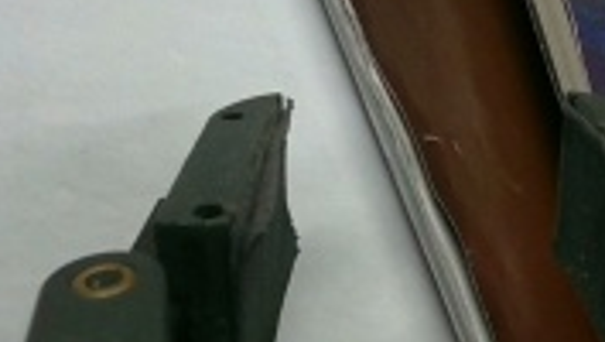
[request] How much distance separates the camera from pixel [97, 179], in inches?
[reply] 5.0 inches
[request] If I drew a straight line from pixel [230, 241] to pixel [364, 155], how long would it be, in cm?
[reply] 7.9 centimeters
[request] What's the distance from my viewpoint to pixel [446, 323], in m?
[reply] 0.135 meters
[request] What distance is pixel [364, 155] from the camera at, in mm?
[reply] 147 millimeters
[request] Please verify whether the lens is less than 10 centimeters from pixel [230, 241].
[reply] Yes
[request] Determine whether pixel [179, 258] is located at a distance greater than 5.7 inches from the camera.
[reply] No
